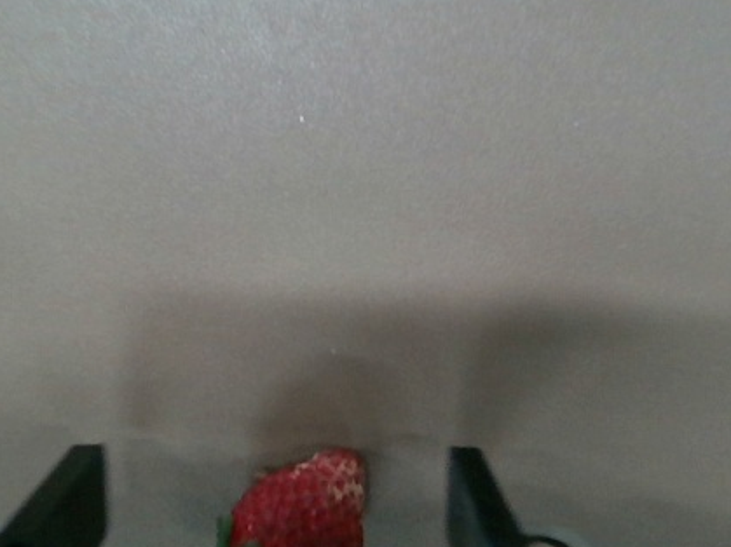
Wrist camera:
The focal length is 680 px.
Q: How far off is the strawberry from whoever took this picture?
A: 0.135 meters
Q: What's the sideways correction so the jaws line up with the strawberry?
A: right by 0.005 meters
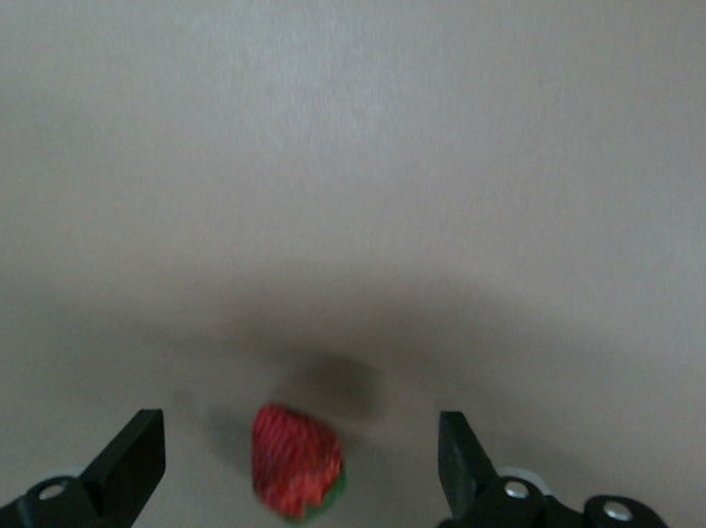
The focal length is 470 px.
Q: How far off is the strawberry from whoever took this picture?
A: 0.160 meters
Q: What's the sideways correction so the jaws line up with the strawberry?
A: left by 0.002 meters
